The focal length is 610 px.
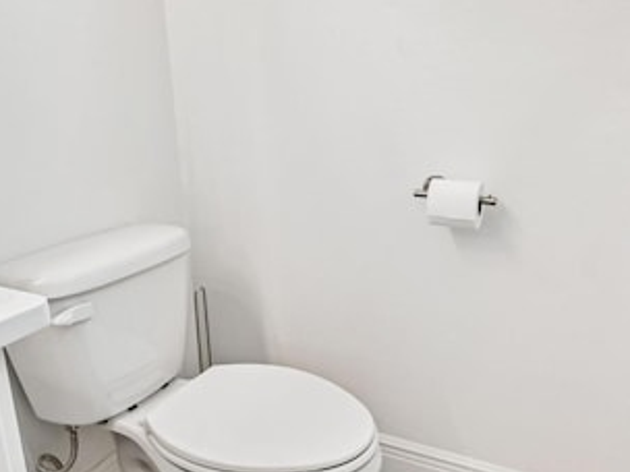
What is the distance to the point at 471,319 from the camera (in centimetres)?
142

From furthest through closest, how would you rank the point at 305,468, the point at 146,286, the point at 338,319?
the point at 338,319, the point at 146,286, the point at 305,468

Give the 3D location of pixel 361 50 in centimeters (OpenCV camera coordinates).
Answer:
(11, -42, 138)

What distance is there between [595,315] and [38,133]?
1.24 m

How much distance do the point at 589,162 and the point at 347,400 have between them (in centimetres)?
70

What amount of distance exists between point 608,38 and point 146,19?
3.50 feet

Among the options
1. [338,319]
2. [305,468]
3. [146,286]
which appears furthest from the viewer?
[338,319]

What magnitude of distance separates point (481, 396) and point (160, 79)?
44.7 inches

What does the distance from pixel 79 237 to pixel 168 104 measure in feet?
1.43

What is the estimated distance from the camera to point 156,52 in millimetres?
1584

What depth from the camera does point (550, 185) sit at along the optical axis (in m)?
1.25

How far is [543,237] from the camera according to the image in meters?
1.29

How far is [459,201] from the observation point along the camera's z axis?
127cm

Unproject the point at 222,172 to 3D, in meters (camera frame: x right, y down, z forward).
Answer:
(-0.24, -0.17, 1.65)

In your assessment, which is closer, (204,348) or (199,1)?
(199,1)

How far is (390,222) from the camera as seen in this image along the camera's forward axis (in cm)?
145

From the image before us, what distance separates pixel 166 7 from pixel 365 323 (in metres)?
0.95

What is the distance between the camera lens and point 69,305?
3.87ft

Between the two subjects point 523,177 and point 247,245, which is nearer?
point 523,177

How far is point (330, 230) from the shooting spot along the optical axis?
5.06 ft

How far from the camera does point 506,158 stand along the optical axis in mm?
1281

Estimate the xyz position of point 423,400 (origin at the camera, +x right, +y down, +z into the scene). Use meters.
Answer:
(0.28, 0.42, 1.54)
